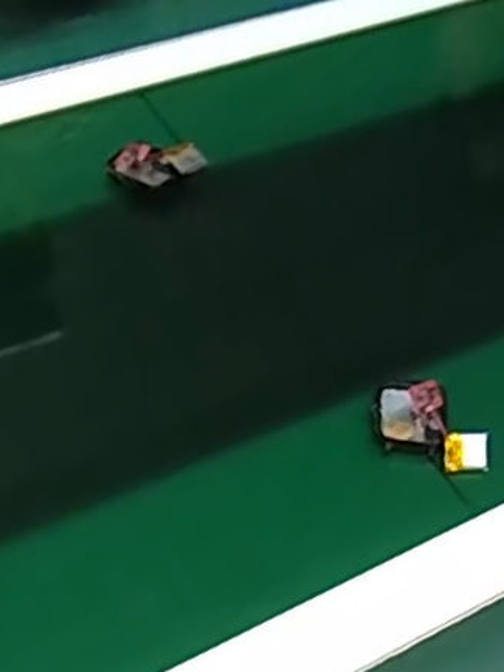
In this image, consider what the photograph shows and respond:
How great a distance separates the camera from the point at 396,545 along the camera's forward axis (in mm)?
474

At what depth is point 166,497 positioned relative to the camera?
0.51 m

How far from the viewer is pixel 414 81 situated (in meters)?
1.34

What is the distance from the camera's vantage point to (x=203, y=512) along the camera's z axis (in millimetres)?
503

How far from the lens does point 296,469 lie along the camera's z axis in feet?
1.63

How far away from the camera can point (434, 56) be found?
1.32m

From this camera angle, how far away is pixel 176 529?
502mm

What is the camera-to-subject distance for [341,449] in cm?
49.1
